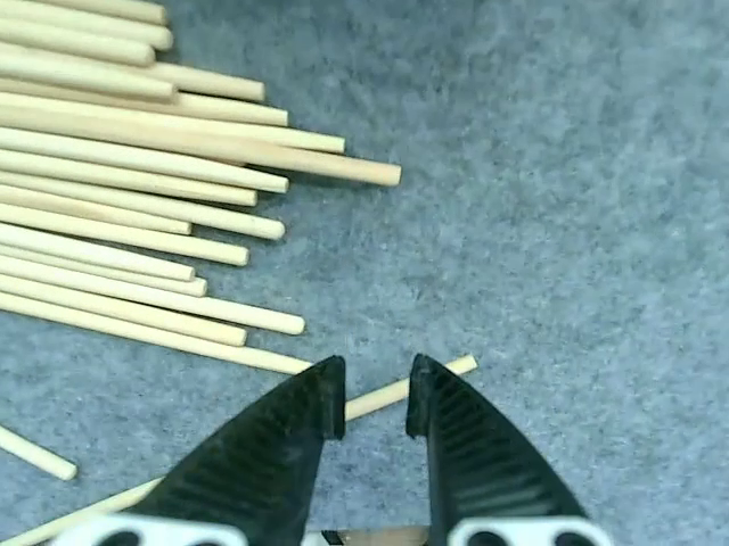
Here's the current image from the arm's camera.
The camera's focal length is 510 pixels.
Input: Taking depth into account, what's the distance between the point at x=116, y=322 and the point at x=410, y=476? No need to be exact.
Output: It comes to 107 mm.
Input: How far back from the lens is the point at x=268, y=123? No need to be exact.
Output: 138 mm, roughly.
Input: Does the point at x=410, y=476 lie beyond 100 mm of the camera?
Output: yes
